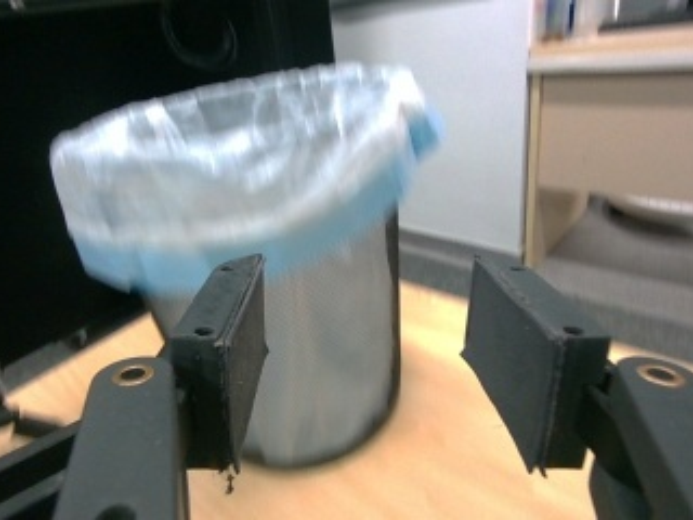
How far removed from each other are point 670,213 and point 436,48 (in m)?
1.010

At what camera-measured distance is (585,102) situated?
132.4cm

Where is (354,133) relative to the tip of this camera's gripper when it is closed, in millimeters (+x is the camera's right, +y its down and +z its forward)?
(-1, -72, 133)

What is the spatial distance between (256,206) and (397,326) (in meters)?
0.199

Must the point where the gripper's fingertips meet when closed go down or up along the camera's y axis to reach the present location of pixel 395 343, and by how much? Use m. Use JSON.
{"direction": "down", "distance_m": 0.062}

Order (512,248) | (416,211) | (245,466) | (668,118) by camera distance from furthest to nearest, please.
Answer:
(416,211) → (512,248) → (668,118) → (245,466)

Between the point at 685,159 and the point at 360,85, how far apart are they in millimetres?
1225

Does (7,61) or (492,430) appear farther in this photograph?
(7,61)

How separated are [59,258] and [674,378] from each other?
151.6 cm

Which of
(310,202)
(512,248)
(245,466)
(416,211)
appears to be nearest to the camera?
(310,202)

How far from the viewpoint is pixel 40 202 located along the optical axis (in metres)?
1.239

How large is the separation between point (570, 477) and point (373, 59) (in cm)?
158.4

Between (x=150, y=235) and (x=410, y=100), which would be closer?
(x=150, y=235)

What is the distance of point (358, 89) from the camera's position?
1.230ft

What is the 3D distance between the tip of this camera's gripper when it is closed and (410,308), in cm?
45.3

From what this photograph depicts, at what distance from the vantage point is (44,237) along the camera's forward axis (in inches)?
49.82

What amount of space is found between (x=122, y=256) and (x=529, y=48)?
1392 mm

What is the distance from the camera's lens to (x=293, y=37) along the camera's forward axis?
4.774ft

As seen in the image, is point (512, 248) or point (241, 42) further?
point (512, 248)

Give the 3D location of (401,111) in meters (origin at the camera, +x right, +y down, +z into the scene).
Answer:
(0.031, -0.085, 0.269)

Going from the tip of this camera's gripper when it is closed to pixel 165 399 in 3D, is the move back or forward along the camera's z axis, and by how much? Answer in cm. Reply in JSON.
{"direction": "back", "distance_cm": 5.1}

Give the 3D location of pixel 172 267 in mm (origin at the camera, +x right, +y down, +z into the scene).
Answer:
(-91, 4, 242)

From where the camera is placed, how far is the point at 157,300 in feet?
1.056

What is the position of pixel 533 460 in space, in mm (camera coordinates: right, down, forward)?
(31, 33, 79)

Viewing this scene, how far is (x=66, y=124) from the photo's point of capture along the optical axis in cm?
123.6

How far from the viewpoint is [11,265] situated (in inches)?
48.11

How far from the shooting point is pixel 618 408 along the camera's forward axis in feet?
0.219
